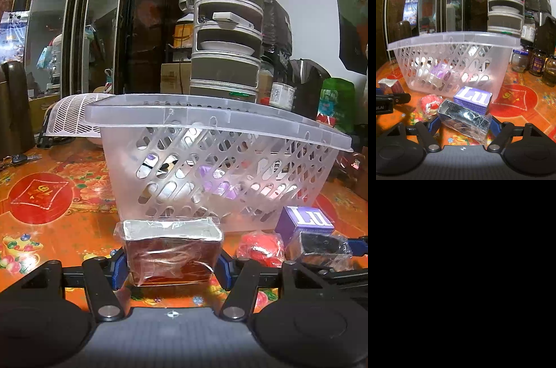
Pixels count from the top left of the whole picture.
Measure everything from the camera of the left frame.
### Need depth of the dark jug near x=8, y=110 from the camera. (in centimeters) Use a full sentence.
Measured from the camera, the dark jug near x=8, y=110 is 36.3 cm away.

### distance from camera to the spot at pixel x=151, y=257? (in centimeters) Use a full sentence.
Seen from the camera, the spot at pixel x=151, y=257 lies at a depth of 11.7 cm.

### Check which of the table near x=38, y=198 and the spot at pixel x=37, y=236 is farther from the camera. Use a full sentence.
Checking the table near x=38, y=198 against the spot at pixel x=37, y=236, the farther from the camera turns out to be the table near x=38, y=198.

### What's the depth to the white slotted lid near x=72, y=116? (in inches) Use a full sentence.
The depth of the white slotted lid near x=72, y=116 is 13.4 in.

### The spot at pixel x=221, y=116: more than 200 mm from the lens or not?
No.

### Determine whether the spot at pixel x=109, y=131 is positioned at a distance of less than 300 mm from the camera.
Yes.

